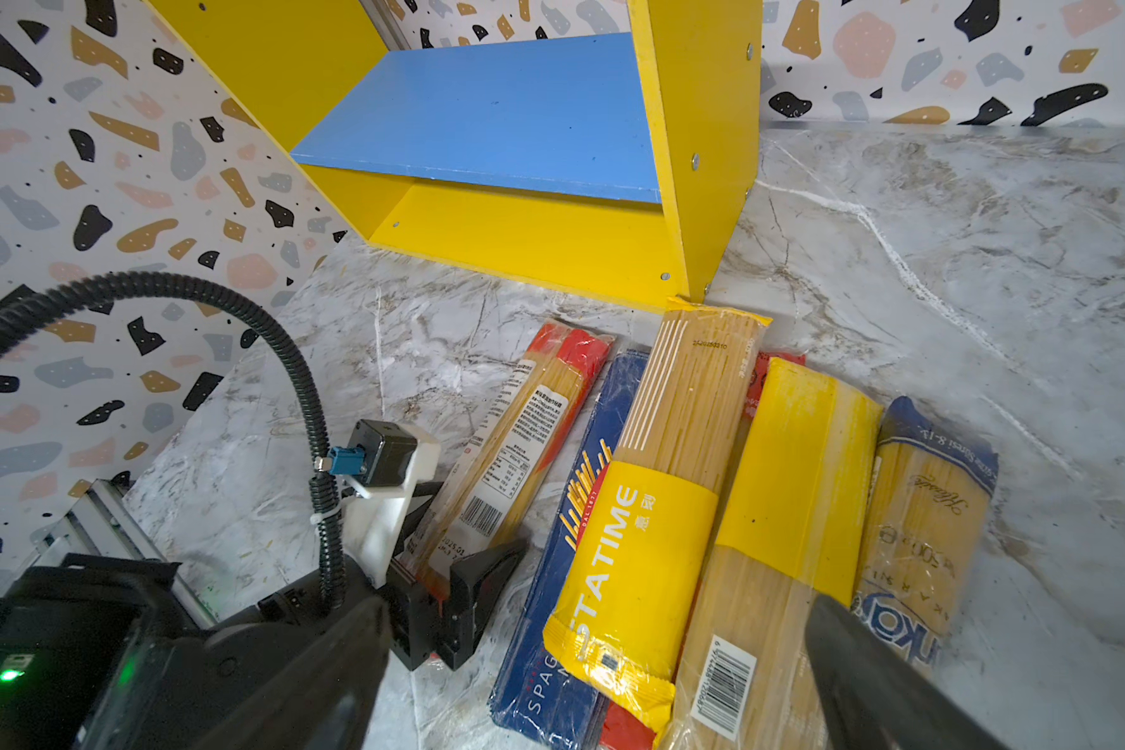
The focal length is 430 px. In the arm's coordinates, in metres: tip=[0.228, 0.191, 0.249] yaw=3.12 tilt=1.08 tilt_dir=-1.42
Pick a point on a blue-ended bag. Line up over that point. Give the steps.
Blue-ended bag: at (929, 514)
Spot straight below the gripper: (693, 651)
Error right in the image ≈ 0.145 m
Error up in the image ≈ 0.063 m
Image right, in the arm's axes = (cos(yaw), sin(yaw)) = (cos(3.12), sin(3.12)) = (-1.000, 0.022)
Image up, in the arm's axes = (-sin(yaw), cos(yaw)) = (-0.022, -1.000)
Move = error right * image right + error up * image up = 0.145 * (-1.000, 0.022) + 0.063 * (-0.022, -1.000) = (-0.146, -0.060) m
New position = tip + move = (0.228, 0.191) + (-0.146, -0.060) = (0.082, 0.131) m
Distance to move = sqrt((-0.146)^2 + (-0.060)^2) = 0.158 m
Lined up before the move (within 0.02 m)? 0.158 >= 0.02, so no
